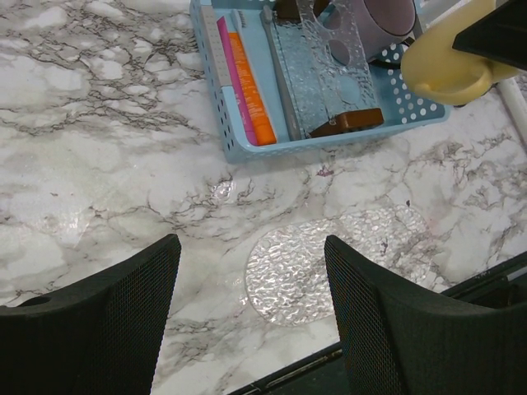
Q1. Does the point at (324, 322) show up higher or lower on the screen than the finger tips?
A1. Lower.

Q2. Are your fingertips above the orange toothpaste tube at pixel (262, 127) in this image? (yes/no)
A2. No.

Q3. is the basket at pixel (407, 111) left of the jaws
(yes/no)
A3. No.

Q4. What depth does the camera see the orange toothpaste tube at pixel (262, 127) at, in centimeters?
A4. 36.0

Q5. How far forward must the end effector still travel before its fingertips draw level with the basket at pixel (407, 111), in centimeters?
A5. 30.6

